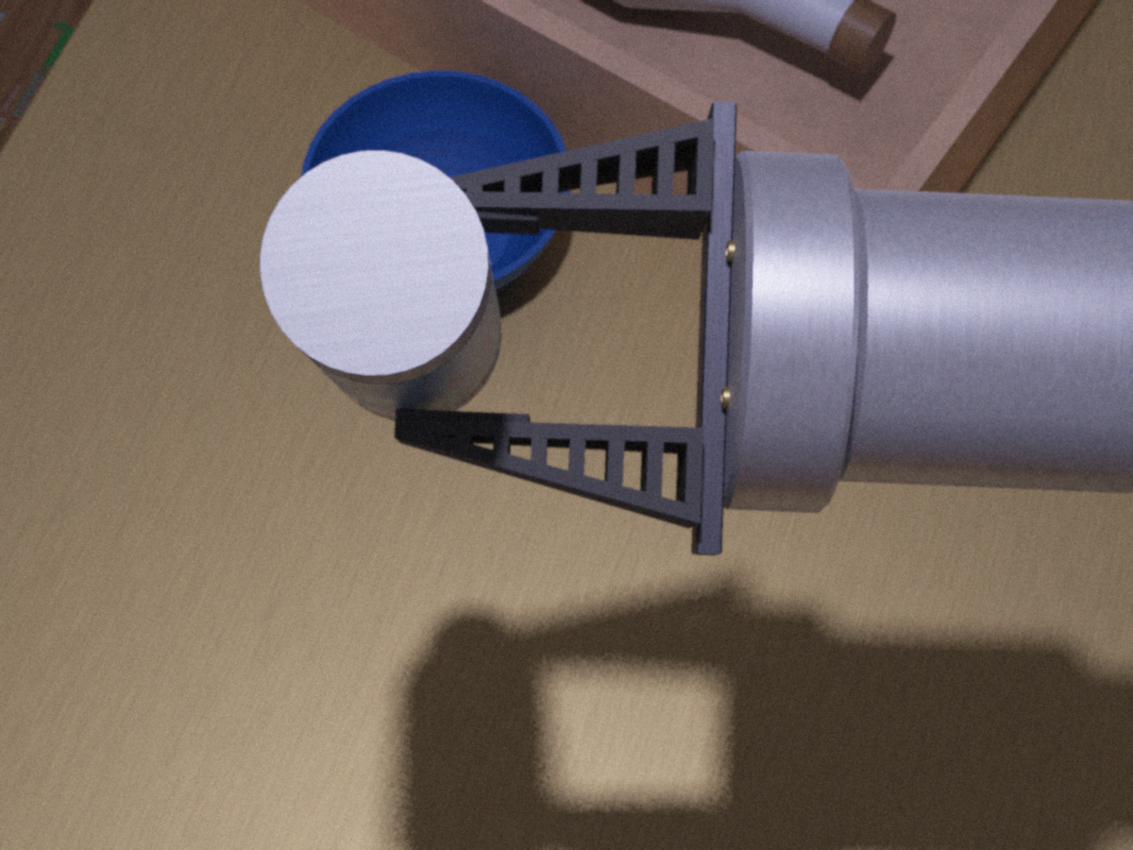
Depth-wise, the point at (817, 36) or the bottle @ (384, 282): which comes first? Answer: bottle @ (384, 282)
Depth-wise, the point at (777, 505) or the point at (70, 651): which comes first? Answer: point at (777, 505)
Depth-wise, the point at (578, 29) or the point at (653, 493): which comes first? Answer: point at (653, 493)
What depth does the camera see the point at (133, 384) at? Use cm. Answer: 76.2
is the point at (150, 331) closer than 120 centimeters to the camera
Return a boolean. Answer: true
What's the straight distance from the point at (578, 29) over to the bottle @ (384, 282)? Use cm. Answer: 43.1
